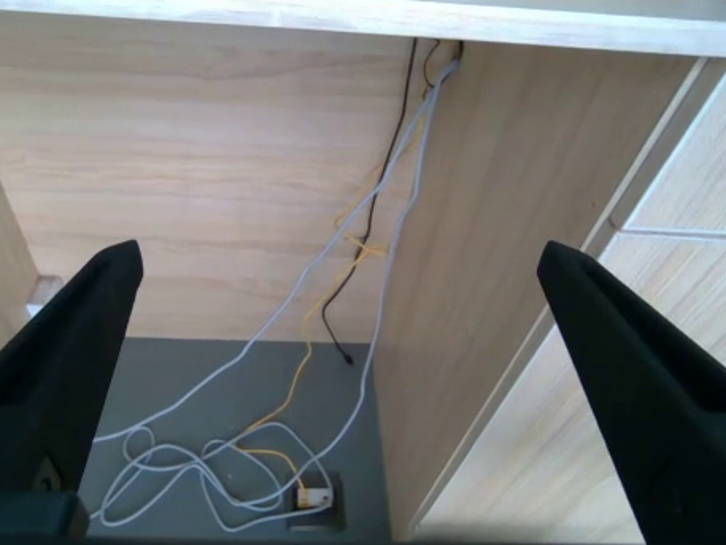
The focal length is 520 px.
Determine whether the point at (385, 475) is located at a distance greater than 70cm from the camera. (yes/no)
Yes.

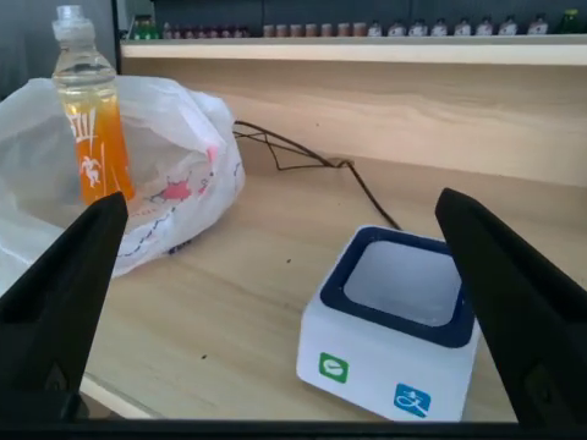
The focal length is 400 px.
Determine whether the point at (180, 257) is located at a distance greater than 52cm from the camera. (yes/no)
No.

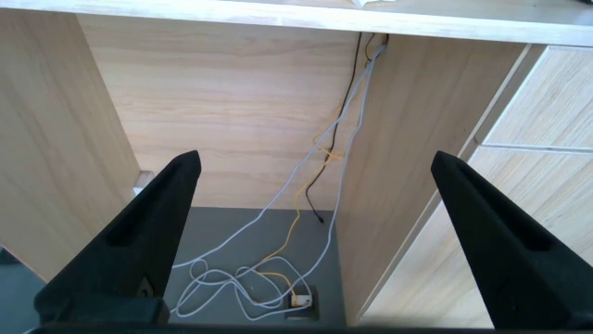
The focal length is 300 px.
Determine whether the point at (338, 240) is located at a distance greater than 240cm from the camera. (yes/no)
No.

